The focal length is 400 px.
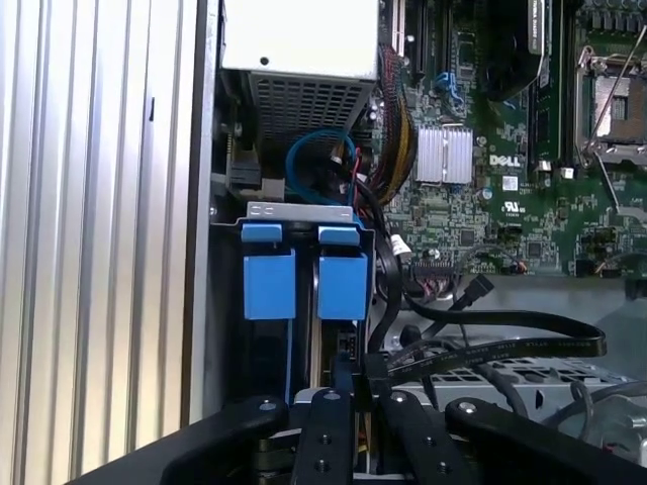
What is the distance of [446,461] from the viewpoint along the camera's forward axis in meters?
0.083

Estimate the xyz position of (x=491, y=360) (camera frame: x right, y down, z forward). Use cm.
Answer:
(7.5, 5.0, 17.7)

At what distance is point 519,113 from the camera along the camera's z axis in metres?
0.320

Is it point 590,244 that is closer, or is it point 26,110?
point 26,110

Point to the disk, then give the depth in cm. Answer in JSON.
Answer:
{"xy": [269, 286], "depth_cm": 16.3}

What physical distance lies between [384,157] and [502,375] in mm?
159

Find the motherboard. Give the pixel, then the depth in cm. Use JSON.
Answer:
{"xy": [475, 193], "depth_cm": 31.6}

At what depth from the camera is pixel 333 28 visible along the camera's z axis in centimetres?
15.9

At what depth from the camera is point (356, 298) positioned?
0.168 m

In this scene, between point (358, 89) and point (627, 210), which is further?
point (627, 210)

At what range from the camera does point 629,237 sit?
0.331 metres

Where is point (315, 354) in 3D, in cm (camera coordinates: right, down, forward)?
(-0.4, 4.6, 17.3)

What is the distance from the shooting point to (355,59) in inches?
6.28

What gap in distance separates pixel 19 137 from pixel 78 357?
17.2 cm

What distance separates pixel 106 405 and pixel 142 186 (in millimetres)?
170

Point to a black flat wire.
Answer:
[505, 349]

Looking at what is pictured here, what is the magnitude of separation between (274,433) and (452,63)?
0.308 m

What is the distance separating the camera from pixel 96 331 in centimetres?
30.1

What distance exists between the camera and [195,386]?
148 mm

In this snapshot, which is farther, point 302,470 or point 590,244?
point 590,244
